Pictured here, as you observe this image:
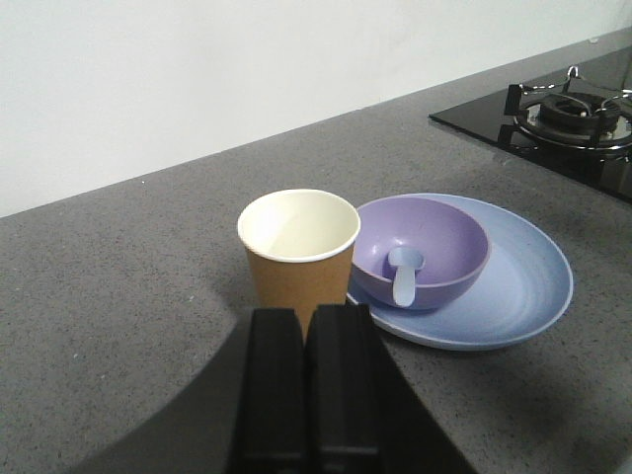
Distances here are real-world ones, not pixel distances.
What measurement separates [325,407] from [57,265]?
511mm

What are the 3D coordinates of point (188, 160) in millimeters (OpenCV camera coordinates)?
(-171, -83, 707)

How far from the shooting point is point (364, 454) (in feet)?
0.23

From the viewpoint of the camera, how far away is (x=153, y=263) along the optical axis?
0.51 metres

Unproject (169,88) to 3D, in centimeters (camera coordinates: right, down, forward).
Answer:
(-18.0, -17.0, 64.3)

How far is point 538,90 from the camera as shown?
742 mm

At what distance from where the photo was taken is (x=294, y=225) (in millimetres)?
390

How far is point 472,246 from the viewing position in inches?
17.93

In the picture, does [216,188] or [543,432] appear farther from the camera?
[216,188]

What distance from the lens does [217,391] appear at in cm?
8.3

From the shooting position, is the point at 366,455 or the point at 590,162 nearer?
the point at 366,455

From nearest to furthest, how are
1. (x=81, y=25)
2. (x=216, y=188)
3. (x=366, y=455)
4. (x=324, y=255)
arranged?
(x=366, y=455) < (x=324, y=255) < (x=81, y=25) < (x=216, y=188)

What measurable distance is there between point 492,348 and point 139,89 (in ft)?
1.65

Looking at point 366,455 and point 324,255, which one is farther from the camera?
point 324,255

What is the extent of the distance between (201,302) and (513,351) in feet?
0.90

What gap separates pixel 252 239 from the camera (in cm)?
36.4

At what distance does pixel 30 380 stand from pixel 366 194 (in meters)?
0.40

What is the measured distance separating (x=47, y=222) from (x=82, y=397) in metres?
0.28

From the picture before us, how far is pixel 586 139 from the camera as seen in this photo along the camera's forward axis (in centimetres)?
66.2

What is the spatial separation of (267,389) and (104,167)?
620mm

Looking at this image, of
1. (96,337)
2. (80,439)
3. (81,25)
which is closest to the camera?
(80,439)

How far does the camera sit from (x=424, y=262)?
0.47 metres

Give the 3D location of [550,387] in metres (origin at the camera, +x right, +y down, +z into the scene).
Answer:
(0.184, 0.128, 0.372)
